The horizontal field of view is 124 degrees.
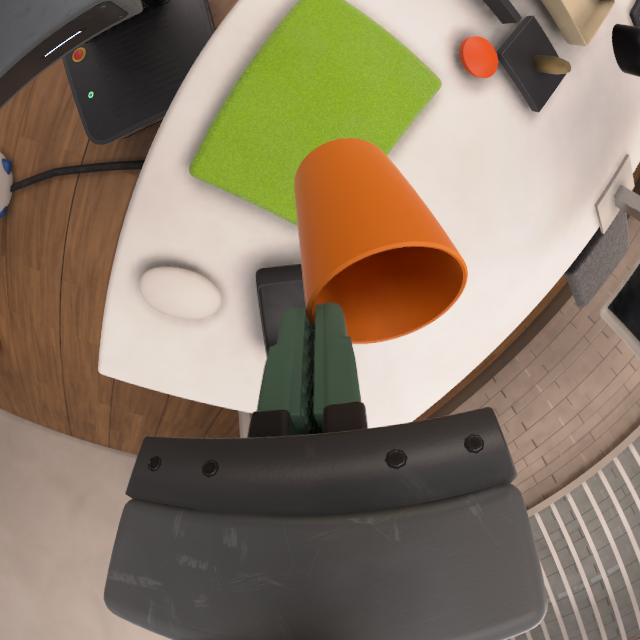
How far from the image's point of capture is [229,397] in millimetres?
642

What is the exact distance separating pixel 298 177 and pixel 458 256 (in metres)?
0.097

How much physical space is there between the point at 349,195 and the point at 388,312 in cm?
6.8

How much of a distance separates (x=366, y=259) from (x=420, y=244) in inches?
3.25

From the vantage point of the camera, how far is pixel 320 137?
31.7cm

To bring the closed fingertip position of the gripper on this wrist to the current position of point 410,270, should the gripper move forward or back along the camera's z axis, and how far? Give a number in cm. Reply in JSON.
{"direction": "forward", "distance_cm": 2.3}

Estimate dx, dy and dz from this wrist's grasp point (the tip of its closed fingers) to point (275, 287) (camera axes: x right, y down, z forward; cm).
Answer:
(-7.2, -6.1, 34.5)

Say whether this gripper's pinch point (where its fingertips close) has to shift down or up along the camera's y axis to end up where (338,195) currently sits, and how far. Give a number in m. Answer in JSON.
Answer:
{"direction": "up", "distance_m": 0.059}

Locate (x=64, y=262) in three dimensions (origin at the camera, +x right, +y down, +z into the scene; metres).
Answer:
(-1.202, -0.270, 1.007)

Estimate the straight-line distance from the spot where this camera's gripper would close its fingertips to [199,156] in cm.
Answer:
30.4

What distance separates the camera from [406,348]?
2.176 feet

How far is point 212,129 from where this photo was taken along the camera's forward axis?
283 mm

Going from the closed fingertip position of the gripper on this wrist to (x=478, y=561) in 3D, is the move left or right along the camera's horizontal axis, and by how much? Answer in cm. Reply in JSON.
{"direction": "right", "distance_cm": 2.9}

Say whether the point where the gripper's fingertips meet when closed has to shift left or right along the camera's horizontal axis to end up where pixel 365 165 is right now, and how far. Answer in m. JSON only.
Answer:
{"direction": "right", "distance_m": 0.021}

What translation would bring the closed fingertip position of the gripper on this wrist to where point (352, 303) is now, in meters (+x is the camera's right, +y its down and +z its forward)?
(0.018, -0.017, 0.026)

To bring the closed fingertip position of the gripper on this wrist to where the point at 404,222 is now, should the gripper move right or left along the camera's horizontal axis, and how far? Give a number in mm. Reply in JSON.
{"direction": "right", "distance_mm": 30}

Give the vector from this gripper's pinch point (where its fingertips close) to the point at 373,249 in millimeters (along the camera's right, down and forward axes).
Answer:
(17, -31, -40)

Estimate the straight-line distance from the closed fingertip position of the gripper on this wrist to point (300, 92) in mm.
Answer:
310

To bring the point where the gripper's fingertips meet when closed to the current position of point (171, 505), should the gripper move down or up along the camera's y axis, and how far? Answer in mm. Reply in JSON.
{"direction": "down", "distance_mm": 36}

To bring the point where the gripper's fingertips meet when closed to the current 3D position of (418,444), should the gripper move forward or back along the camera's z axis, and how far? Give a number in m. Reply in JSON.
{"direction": "back", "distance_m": 0.073}
